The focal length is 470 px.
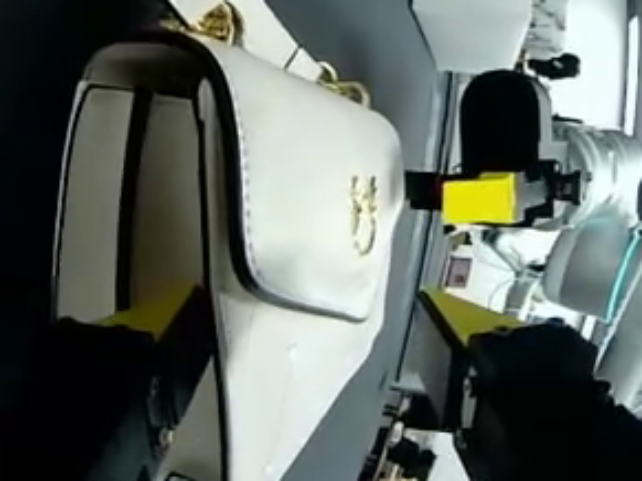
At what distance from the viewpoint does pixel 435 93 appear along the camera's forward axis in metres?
0.867

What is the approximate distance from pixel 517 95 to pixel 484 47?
1.089ft

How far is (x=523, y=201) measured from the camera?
0.262 metres

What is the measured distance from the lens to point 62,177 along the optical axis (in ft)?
0.355

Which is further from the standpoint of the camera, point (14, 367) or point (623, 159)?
point (623, 159)

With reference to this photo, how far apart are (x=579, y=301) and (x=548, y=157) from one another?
0.195 meters

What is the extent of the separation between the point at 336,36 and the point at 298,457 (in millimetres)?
385

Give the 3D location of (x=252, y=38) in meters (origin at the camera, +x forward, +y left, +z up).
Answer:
(0.178, 0.028, 0.083)

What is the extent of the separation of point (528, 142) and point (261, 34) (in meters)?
0.222

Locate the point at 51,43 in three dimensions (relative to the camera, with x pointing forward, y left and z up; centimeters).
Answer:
(9.8, 7.0, 4.7)

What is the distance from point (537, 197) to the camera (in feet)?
0.908

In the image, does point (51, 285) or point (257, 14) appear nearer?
point (51, 285)

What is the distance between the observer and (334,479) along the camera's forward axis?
2.234ft

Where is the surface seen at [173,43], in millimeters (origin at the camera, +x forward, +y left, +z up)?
(94, 33, 43)

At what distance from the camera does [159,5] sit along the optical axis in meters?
0.132

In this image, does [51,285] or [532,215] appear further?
[532,215]

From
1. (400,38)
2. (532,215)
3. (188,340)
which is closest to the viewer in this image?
(188,340)

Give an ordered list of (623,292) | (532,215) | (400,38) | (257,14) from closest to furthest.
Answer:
(257,14) < (532,215) < (623,292) < (400,38)

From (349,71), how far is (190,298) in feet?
0.925

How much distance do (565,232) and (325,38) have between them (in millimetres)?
310

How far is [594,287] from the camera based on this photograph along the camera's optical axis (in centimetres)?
41.4

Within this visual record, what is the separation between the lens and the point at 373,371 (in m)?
0.774

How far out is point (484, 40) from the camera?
0.556m
